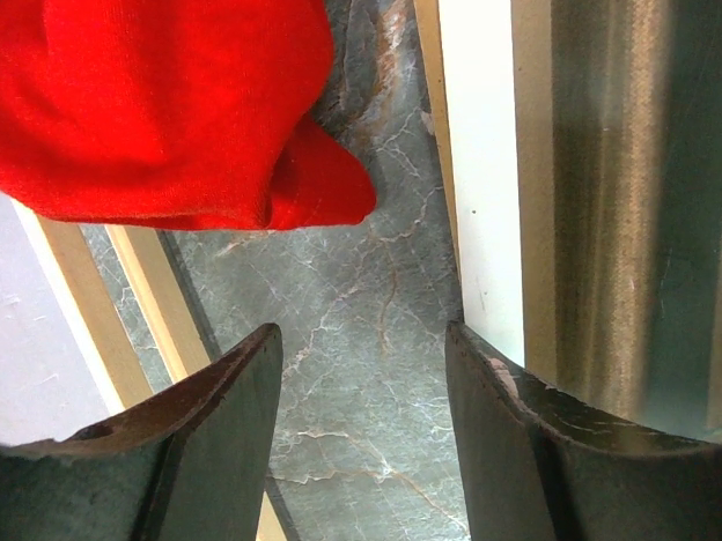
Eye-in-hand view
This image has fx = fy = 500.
| larger camera distance the spot at pixel (x=219, y=284) or the spot at pixel (x=653, y=444) | the spot at pixel (x=219, y=284) |
| line length the spot at pixel (x=440, y=75) to the spot at pixel (x=653, y=444) | 10cm |
| the spot at pixel (x=466, y=450) to the spot at pixel (x=513, y=330) straight line | 4cm |
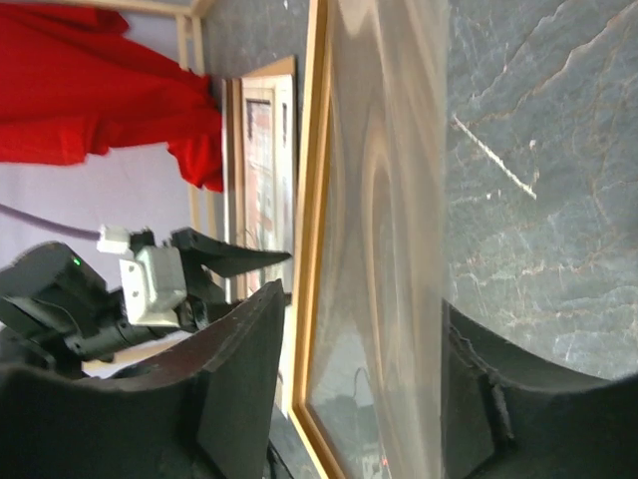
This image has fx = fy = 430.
| larger camera distance the spot at pixel (x=413, y=77) or the spot at pixel (x=366, y=317) | the spot at pixel (x=366, y=317) |
| line length the spot at pixel (x=315, y=131) to the spot at pixel (x=437, y=86) | 14cm |
| the spot at pixel (x=348, y=456) to the spot at pixel (x=361, y=245) straight line | 20cm |
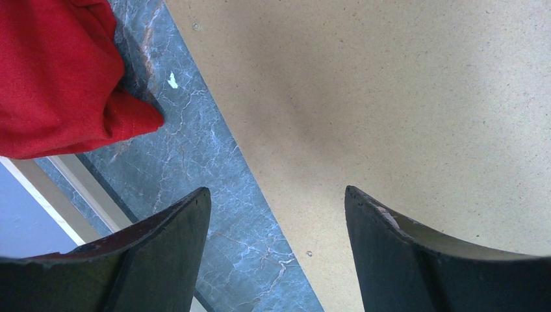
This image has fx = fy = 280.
| larger camera distance the spot at pixel (x=203, y=224) or the spot at pixel (x=307, y=84) | the spot at pixel (x=307, y=84) |
| line length the spot at pixel (x=232, y=162) to the spot at pixel (x=327, y=35) | 11cm |
| the spot at pixel (x=203, y=224) to the spot at pixel (x=455, y=42) straight line | 15cm |
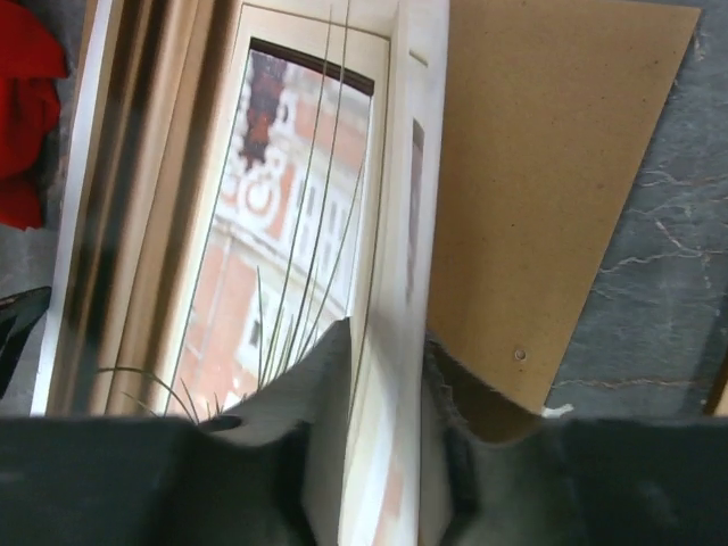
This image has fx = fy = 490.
| larger camera distance the spot at pixel (x=495, y=356) or the spot at pixel (x=432, y=175) | the spot at pixel (x=495, y=356) |
| line length the spot at pixel (x=432, y=175) to the spot at pixel (x=216, y=152) | 12cm |
| the spot at pixel (x=650, y=356) to the spot at pixel (x=495, y=356) straight line | 5cm |
